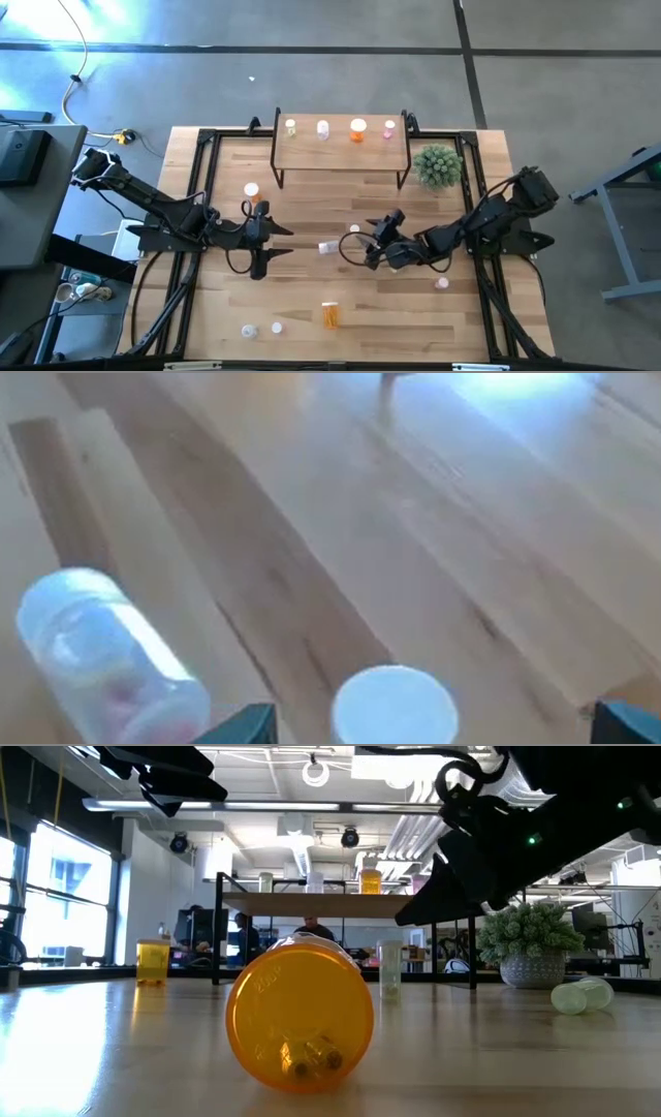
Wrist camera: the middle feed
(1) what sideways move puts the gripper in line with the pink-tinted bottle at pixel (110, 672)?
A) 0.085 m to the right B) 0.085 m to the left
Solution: B)
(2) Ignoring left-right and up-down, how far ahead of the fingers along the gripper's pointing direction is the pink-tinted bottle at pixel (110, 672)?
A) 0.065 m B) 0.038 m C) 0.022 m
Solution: A)
